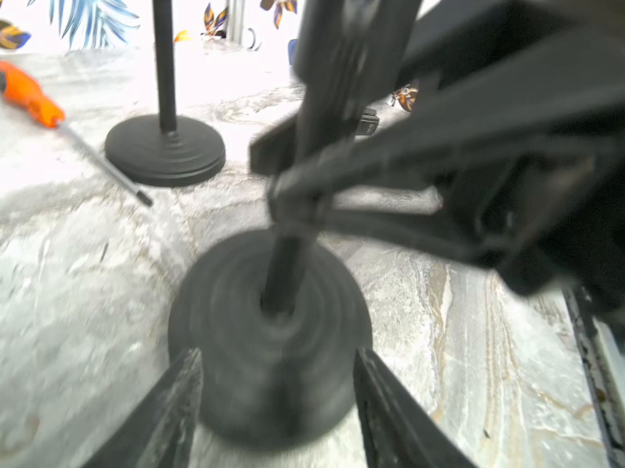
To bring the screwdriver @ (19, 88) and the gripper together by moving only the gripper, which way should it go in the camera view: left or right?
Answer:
left
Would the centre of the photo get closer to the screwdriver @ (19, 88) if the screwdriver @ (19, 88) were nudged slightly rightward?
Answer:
yes
